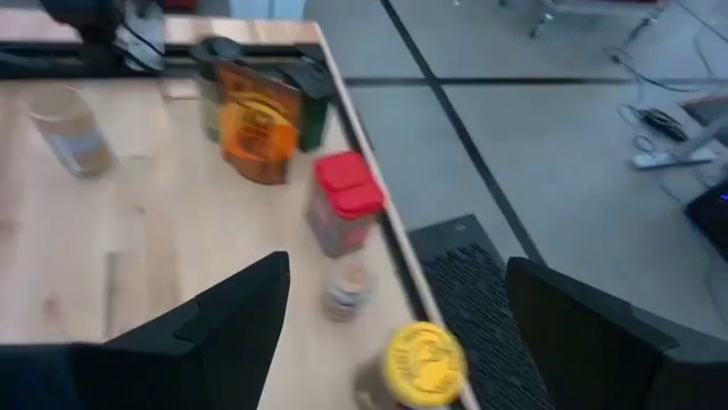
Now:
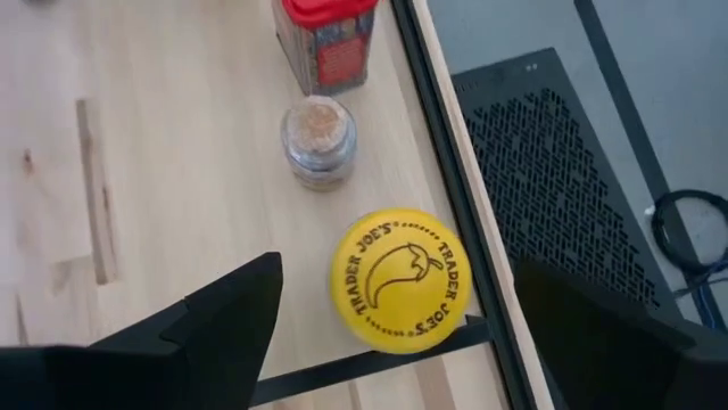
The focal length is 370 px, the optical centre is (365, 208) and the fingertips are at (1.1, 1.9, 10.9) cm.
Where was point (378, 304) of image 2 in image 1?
[417, 375]
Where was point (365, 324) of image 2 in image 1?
[411, 386]
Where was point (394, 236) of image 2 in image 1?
[423, 337]
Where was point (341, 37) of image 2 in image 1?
[361, 224]
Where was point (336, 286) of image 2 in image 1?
[389, 366]
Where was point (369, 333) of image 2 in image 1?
[413, 392]
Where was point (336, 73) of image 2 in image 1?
[351, 243]
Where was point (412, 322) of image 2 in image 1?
[437, 385]
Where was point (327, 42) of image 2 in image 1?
[352, 227]
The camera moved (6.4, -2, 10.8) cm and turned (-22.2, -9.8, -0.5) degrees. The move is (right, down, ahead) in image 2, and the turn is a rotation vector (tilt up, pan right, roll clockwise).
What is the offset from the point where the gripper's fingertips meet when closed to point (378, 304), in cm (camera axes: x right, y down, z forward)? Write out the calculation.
In image 1: (417, 375)
Lens distortion: small
Without the rotation = (417, 375) rotated by (22.2, 9.8, 0.5) degrees = (476, 225)
Parallax in x = 476 − 378 = 98 px
Pixels from centre = 476 − 365 = 111 px
Depth = (focal length × move right − pixels from centre × move ahead) / parallax = (370 × 6.4 − 111 × 10.8) / 98 = (2368 − 1198.8) / 98 = 1169.2 / 98 = 11.9 cm
Right of the camera = (x − centre x) × depth / focal length = (378 − 365) × 11.9 / 370 = 0.4 cm
Down from the camera = (y − centre y) × depth / focal length = (304 − 208) × 11.9 / 370 = 3.1 cm
Offset = (right, down, depth) − fingertips = (0.4, 3.1, 11.9) − (1.1, 1.9, 10.9) = (-0.7, 1.2, 1.0) cm
If I closed now, would that point be between the fingertips? maybe
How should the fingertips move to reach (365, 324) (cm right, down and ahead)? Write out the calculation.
In image 1: (411, 386)
Lens distortion: small
Without the rotation = (411, 386) rotated by (22.2, 9.8, 0.5) degrees = (469, 234)
Parallax in x = 469 − 365 = 104 px
Pixels from centre = 469 − 365 = 104 px
Depth = (focal length × move right − pixels from centre × move ahead) / parallax = (370 × 6.4 − 104 × 10.8) / 104 = (2368 − 1123.2) / 104 = 1244.8 / 104 = 12.0 cm
Right of the camera = (x − centre x) × depth / focal length = (365 − 365) × 12.0 / 370 = 0.0 cm
Down from the camera = (y − centre y) × depth / focal length = (324 − 208) × 12.0 / 370 = 3.8 cm
Offset = (right, down, depth) − fingertips = (0.0, 3.8, 12.0) − (1.1, 1.9, 10.9) = (-1.1, 1.9, 1.1) cm
If I closed now, would that point be between the fingertips? no
